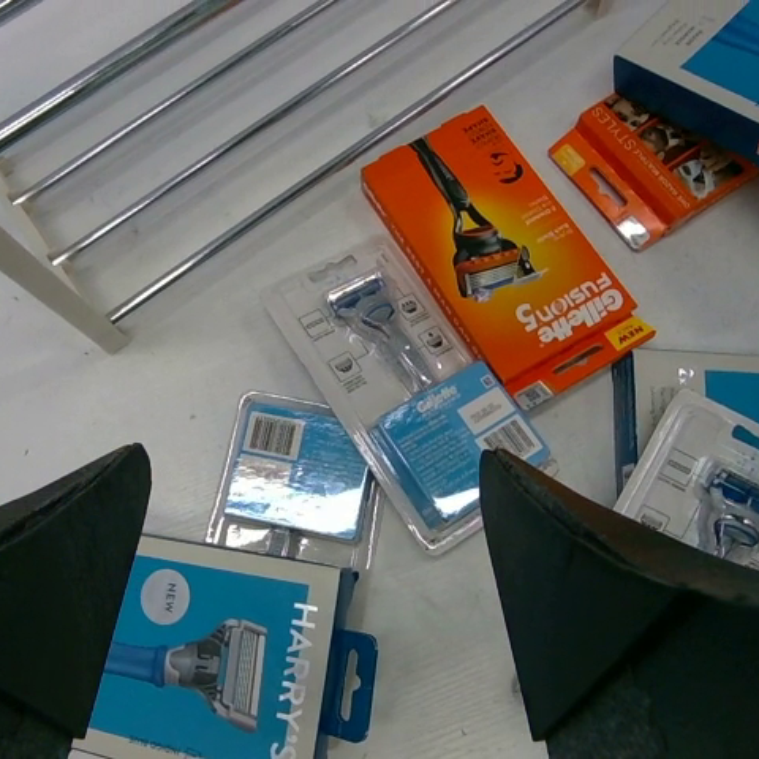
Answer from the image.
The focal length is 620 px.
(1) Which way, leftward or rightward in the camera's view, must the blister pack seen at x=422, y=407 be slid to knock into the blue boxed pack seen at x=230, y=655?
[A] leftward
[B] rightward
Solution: A
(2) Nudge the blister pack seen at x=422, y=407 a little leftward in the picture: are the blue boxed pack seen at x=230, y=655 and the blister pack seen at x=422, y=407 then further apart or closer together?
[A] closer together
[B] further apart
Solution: A
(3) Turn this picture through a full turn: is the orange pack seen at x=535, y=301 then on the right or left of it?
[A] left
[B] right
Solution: B
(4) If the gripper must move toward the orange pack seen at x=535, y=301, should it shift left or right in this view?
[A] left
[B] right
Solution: B
